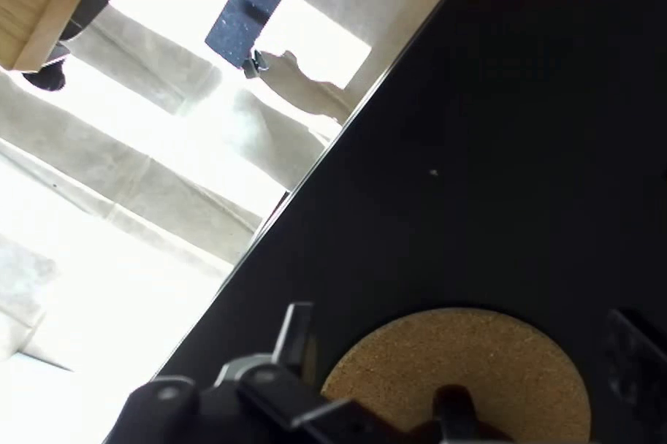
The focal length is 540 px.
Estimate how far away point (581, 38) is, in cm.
27.8
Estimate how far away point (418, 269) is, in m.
0.32
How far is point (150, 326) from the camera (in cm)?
118.2
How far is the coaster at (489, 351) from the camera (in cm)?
33.9
